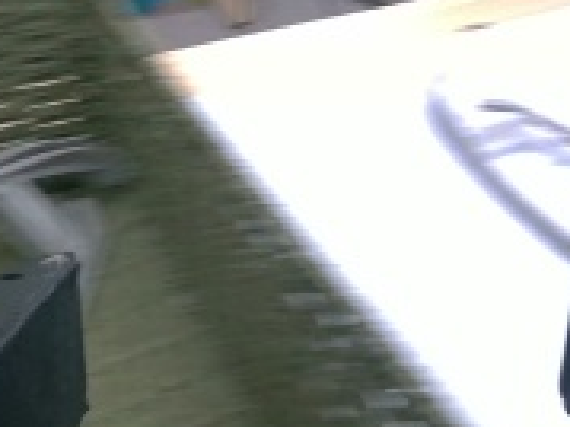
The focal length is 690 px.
### nearer the camera? the surface at (x=253, y=275) or the surface at (x=549, y=345)
The surface at (x=253, y=275).

### Which is farther out, the surface at (x=259, y=30) or the surface at (x=517, y=409)?
The surface at (x=259, y=30).

### distance from camera to the surface at (x=84, y=106)?
37.7 cm.

### Distance between the surface at (x=259, y=30) and the surface at (x=253, y=275) please
175.0 cm.

### Given 20 cm, is the surface at (x=135, y=291) nearer the camera than that?
No.

### What's the range from the camera to the surface at (x=230, y=403)?
29.3 cm.

